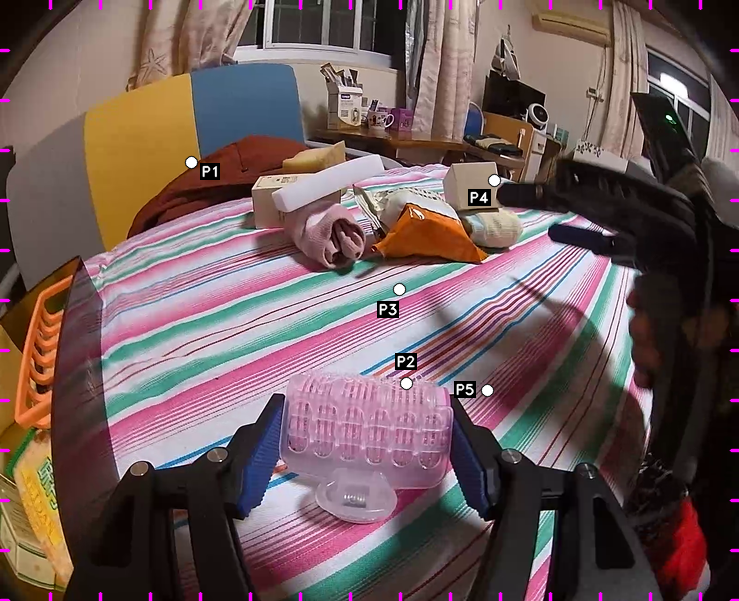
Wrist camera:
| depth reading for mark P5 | 0.14 m |
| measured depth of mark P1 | 0.63 m |
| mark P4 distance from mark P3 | 0.17 m |
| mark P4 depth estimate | 0.25 m |
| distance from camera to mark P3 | 0.21 m |
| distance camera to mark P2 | 0.11 m |
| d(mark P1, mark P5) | 0.92 m |
